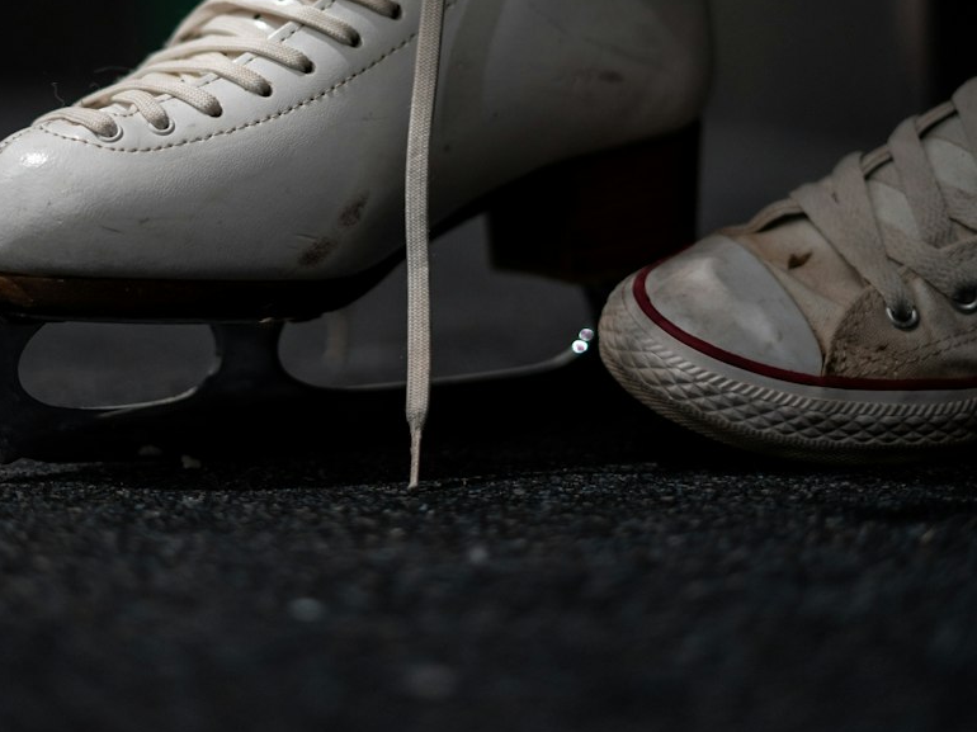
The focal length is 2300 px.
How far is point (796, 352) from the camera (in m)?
0.672
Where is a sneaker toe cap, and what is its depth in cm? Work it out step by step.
Location: (728, 308)
Opposite edges: (649, 268), (821, 355)
Size in pixels = sqrt((821 - 649)^2 + (355 - 268)^2) = 193 px
Physical size ≈ 5.7 cm
Depth = focal length * physical size / size in pixels = 2300 * 5.7 / 193 = 67.9 cm
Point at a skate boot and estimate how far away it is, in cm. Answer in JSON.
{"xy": [340, 88], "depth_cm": 72.1}
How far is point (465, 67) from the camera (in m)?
0.749
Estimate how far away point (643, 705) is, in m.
0.514
